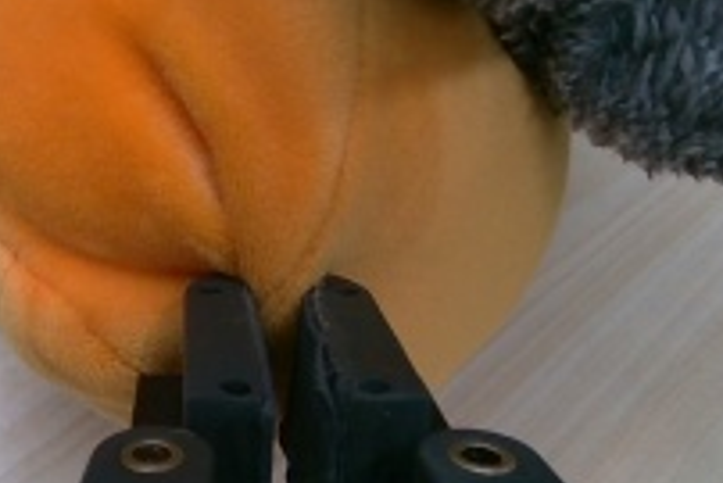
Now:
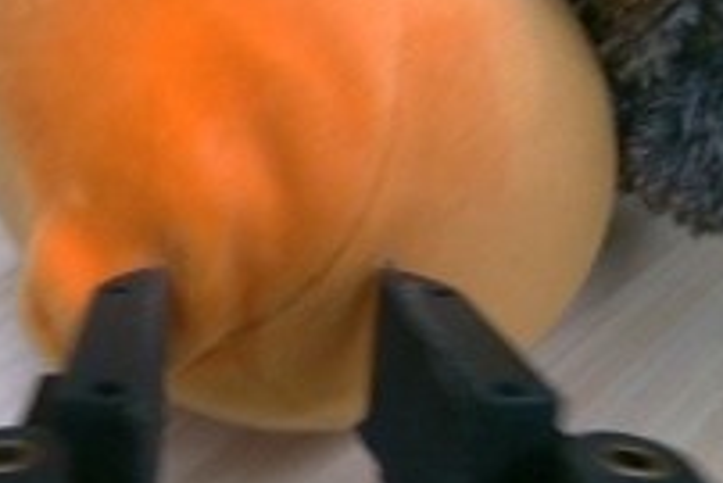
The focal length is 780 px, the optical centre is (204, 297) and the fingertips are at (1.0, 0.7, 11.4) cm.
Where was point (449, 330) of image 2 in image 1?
[341, 328]
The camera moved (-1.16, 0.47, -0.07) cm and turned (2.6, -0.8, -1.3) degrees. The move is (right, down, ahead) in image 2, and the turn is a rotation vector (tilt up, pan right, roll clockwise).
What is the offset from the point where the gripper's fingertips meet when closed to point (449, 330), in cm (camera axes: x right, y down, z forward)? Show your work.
Same point in image 1: (341, 328)
Lens distortion: small
Without the rotation = (341, 328) rotated by (-2.6, 0.8, 1.3) degrees = (352, 367)
Disparity in x = 352 − 449 = -97 px
Pixels from centre = 352 − 204 = 148 px
Depth = (focal length × move right − pixels from centre × move ahead) ÷ disparity = (780 × (-1.16) − 148 × (-0.07)) ÷ (-97) = (-904.8 − (-10.36)) ÷ (-97) = -894.44 ÷ (-97) = 9.2 cm
Right of the camera = (x − centre x) × depth ÷ focal length = (449 − 204) × 9.2 ÷ 780 = 2.9 cm
Down from the camera = (y − centre y) × depth ÷ focal length = (330 − 297) × 9.2 ÷ 780 = 0.4 cm
From the fingertips = (right, down, depth) − fingertips = (2.9, 0.4, 9.2) − (1.0, 0.7, 11.4) = (1.9, -0.3, -2.2) cm
Between the fingers? yes
